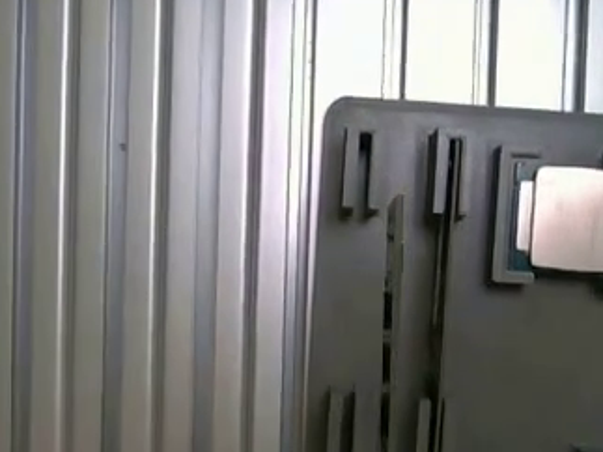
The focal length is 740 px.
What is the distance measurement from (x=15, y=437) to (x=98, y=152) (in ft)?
0.43

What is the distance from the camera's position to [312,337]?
315 mm

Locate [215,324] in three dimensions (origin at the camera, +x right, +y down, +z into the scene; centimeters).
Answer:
(-3.7, 4.3, 32.0)

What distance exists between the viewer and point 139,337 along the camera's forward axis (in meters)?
0.32

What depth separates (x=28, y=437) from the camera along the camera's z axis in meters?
0.32

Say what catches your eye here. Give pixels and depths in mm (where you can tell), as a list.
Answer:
- ram (392,322)
- square silver processor (575,215): 300 mm

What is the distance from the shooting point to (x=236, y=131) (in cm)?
32.7

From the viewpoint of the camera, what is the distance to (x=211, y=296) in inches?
12.68

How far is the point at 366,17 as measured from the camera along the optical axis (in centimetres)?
33.0

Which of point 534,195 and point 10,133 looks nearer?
point 534,195

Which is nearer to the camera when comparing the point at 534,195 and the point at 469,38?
the point at 534,195

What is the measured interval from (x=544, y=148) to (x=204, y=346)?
16.9cm

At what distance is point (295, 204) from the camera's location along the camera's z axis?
0.32m

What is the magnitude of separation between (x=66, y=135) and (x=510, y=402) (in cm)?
22.5

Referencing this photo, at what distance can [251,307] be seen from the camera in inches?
12.65

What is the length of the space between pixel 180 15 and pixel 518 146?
155 millimetres

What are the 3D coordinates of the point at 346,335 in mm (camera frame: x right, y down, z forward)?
(19, 47, 312)
